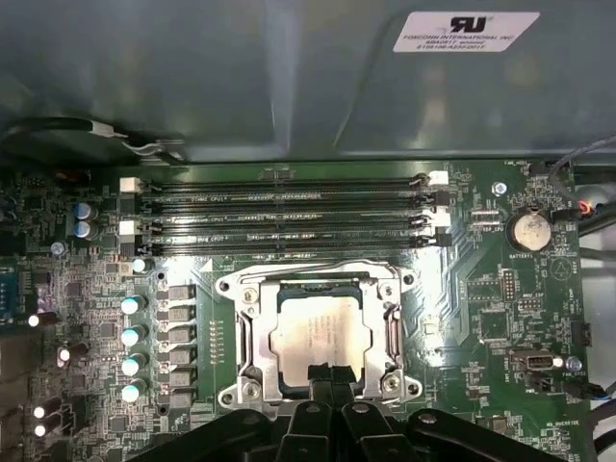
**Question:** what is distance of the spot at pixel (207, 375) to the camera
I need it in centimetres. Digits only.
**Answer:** 19.2

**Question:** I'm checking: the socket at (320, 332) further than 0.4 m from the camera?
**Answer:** no

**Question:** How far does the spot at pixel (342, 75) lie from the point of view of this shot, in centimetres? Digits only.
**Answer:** 11.5

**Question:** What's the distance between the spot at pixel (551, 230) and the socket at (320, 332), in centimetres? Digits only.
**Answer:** 13.8

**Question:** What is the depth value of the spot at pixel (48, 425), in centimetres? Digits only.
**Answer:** 17.7

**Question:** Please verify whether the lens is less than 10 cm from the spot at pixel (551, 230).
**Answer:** no

